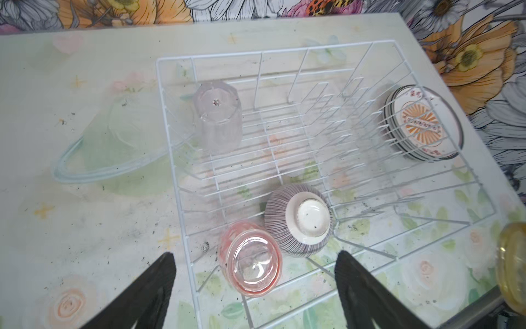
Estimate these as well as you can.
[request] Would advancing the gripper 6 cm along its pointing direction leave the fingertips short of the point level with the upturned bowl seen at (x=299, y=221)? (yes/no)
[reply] yes
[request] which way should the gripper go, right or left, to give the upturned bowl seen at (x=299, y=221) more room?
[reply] left
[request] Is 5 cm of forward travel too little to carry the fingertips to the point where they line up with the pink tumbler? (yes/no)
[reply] yes
